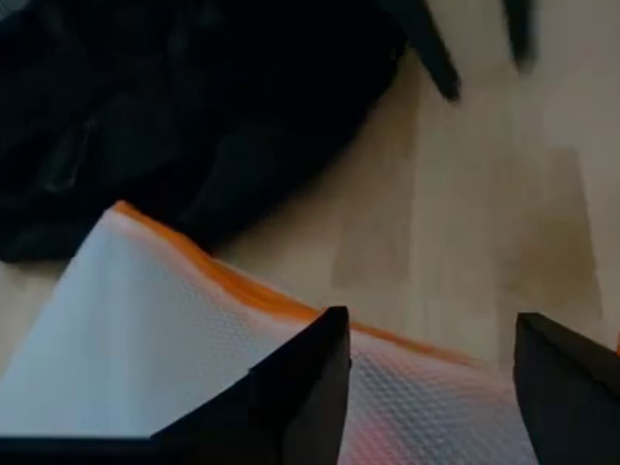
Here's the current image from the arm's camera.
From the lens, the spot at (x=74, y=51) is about 0.427 metres away.
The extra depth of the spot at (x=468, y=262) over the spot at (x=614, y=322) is 0.046 metres.
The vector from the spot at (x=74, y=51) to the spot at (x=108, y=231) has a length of 0.171 metres.
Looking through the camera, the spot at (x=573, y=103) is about 0.251 metres away.
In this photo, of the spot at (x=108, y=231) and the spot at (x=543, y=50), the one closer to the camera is the spot at (x=543, y=50).
